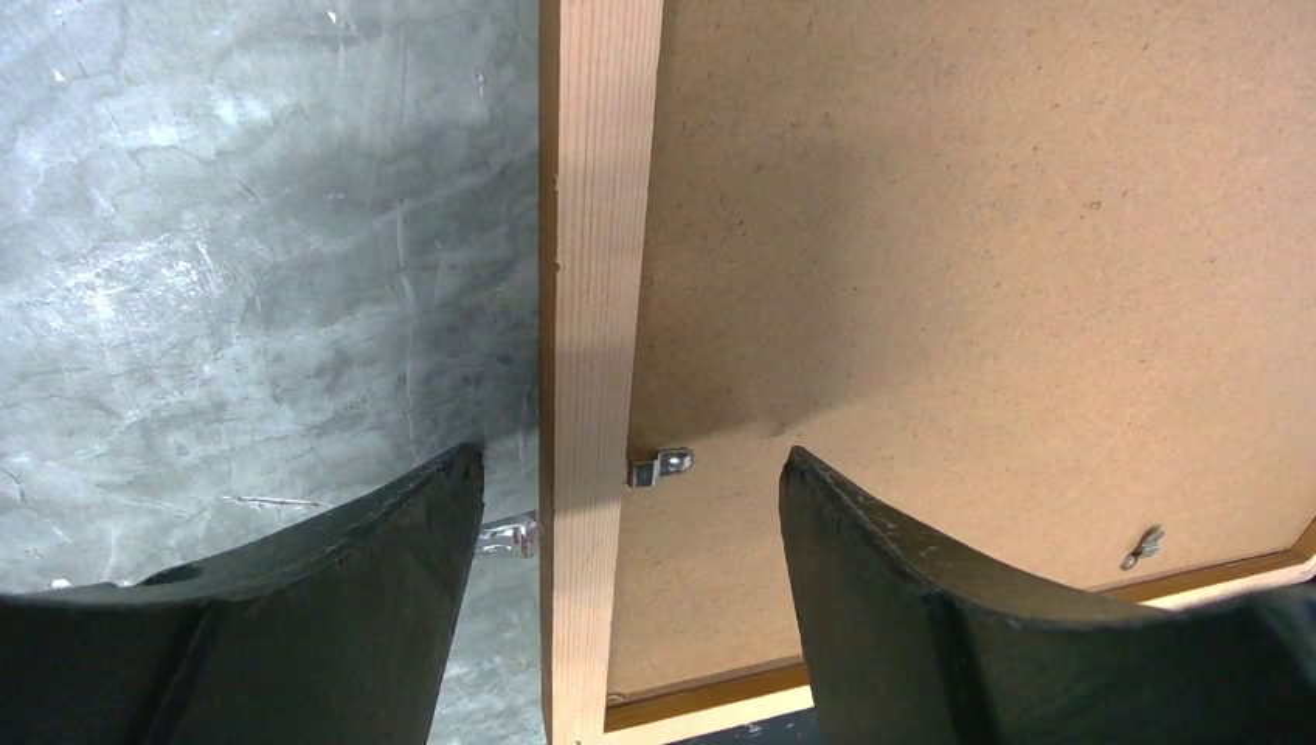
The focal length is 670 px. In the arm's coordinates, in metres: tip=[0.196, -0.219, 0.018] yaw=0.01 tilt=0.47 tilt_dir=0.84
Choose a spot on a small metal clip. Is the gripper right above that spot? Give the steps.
Small metal clip: at (658, 463)
Spot straight below the gripper: (628, 455)
Offset right in the picture ≈ 0.008 m
Offset up in the picture ≈ -0.007 m
Picture right, in the arm's axes = (cos(yaw), sin(yaw)) = (cos(0.01), sin(0.01)) = (1.000, 0.010)
Picture up, in the arm's axes = (-sin(yaw), cos(yaw)) = (-0.010, 1.000)
Move = offset right × picture right + offset up × picture up = 0.008 × (1.000, 0.010) + (-0.007) × (-0.010, 1.000) = (0.008, -0.007) m
New position = tip + move = (0.196, -0.219) + (0.008, -0.007) = (0.204, -0.226) m
Distance to move = √(0.008² + (-0.007)²) = 0.011 m
Lined up (within 0.02 m)? 0.011 < 0.02, so yes
